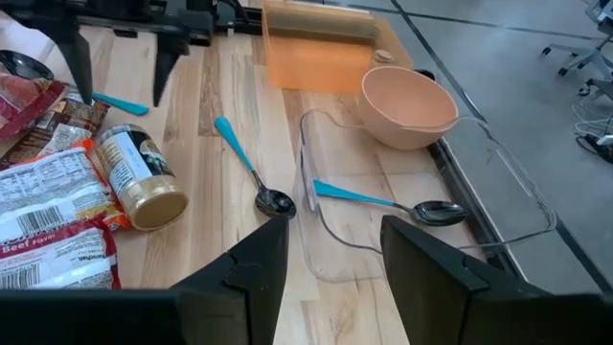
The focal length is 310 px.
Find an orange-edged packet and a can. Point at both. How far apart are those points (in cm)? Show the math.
Orange-edged packet: pixel (56, 193), depth ≈ 30.2 cm
Can: pixel (151, 196), depth ≈ 30.0 cm
Difference across the image ≈ 9.6 cm
Depth difference = 30.2 − 30.0 = 0.2 cm
Straight-line distance = √(difference across the image² + depth difference²) = √(9.6² + 0.2²) = 9.6 cm
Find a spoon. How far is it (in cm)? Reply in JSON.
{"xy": [273, 201], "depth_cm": 36.4}
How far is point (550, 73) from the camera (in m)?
2.80
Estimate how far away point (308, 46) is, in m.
0.63
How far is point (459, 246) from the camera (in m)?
0.40
